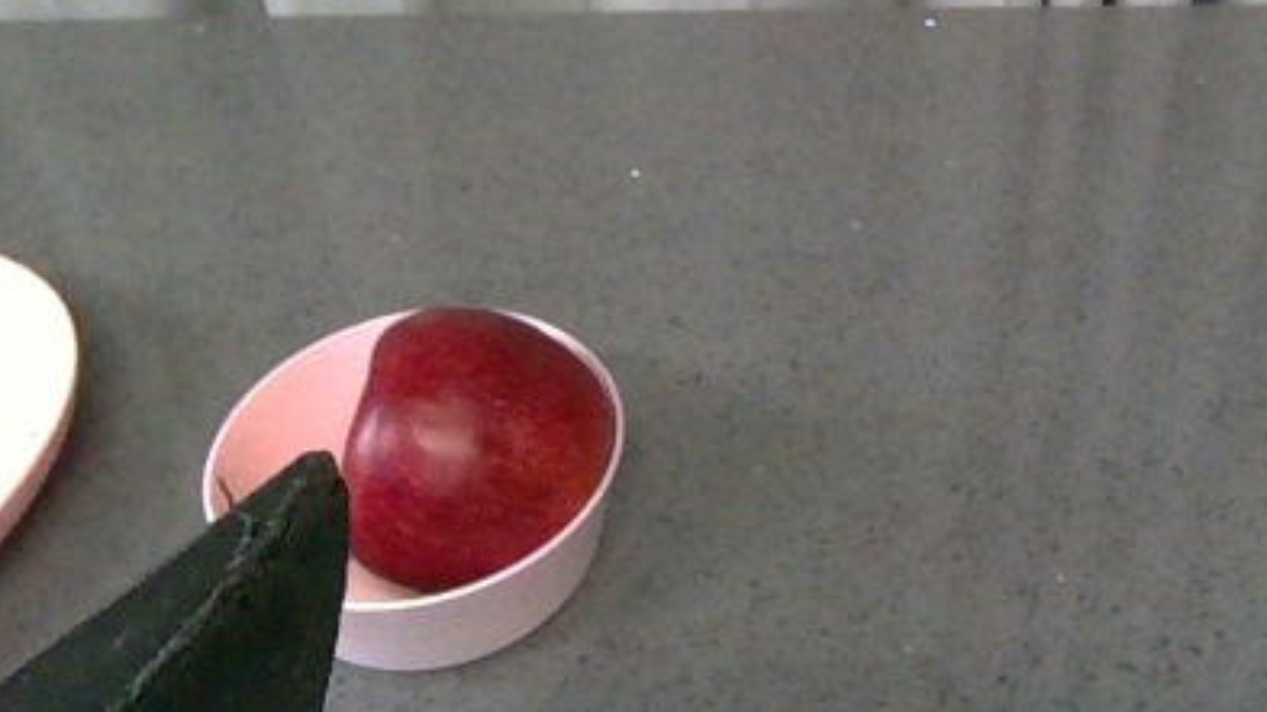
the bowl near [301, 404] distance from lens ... 16.4 inches
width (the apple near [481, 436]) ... 2.7 inches
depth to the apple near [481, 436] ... 13.7 inches
